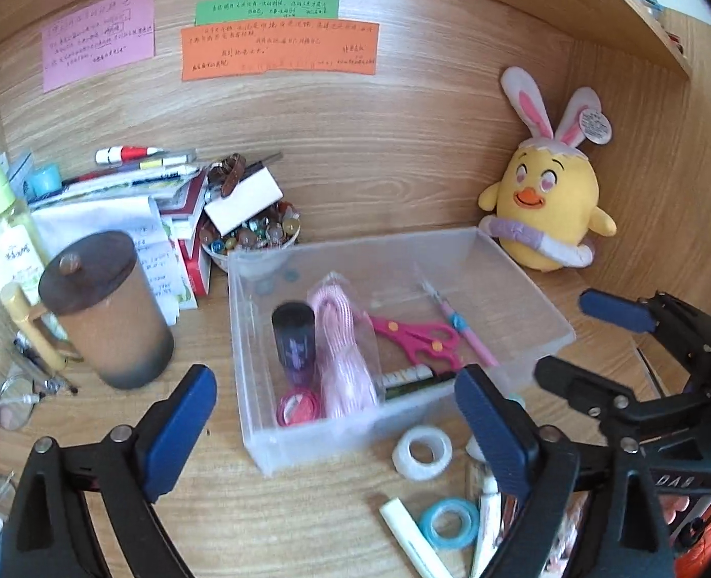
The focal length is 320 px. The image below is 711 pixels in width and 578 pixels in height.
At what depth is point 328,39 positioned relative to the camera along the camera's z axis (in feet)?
0.836

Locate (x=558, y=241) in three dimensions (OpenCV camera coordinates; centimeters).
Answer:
(24.5, -5.5, 32.0)

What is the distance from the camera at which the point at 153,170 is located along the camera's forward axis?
0.213 meters

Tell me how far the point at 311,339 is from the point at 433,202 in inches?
12.91

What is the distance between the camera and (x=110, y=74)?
7.64 inches

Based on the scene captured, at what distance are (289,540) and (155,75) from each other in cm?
42.6

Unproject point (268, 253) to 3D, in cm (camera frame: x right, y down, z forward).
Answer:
(-7.2, -3.0, 25.6)

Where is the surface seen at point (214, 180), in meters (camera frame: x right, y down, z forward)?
(-0.144, -0.111, 0.288)

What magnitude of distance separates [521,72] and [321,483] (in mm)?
498

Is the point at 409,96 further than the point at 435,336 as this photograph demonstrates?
Yes

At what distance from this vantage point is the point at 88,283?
15.4 cm

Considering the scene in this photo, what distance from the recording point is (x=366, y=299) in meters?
0.329

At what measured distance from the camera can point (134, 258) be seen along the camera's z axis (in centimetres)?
18.4

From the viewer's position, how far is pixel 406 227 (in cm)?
45.1

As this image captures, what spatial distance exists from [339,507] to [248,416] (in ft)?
0.333

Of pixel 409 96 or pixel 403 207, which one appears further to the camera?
pixel 403 207

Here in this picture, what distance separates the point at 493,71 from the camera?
12.47 inches

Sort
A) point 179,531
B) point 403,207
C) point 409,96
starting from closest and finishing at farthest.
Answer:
point 179,531, point 409,96, point 403,207

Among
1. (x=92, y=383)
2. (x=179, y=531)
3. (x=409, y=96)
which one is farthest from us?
(x=409, y=96)

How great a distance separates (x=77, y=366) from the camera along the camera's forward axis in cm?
21.8

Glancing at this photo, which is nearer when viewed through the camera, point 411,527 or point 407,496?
point 411,527

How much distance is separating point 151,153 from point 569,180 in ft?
1.573

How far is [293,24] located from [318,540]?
444mm
